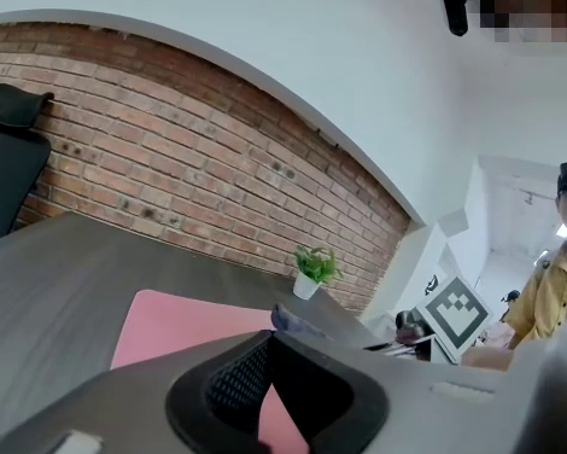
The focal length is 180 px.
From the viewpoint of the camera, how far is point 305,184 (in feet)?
2.70

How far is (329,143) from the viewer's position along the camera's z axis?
0.83 metres

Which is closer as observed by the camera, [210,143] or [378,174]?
[210,143]

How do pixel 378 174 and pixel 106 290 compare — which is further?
pixel 378 174

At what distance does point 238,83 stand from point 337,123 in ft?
1.33

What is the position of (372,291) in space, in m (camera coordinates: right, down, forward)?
(0.690, 0.485, 1.282)

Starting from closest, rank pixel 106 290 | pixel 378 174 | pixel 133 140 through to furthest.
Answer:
pixel 106 290 → pixel 133 140 → pixel 378 174

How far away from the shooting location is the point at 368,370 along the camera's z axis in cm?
5.8

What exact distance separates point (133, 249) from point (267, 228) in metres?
0.52

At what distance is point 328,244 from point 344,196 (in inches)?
10.53

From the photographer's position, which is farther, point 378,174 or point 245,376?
point 378,174

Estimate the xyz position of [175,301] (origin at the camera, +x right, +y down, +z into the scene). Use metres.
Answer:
(-0.240, 0.163, 0.343)

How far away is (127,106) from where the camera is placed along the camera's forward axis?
45.2 cm

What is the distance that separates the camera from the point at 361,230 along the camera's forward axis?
41.49 inches

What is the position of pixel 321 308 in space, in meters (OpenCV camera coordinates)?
(0.159, 0.330, 0.692)

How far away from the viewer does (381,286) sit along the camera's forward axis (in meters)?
1.28

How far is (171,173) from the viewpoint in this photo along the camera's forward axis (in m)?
0.58

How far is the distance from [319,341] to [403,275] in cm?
142.3

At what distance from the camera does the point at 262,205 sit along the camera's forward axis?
2.478 feet

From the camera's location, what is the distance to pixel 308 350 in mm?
77

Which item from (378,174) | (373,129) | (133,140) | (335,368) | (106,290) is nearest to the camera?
(335,368)

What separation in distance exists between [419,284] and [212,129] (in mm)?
1669

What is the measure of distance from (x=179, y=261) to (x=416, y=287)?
5.242ft
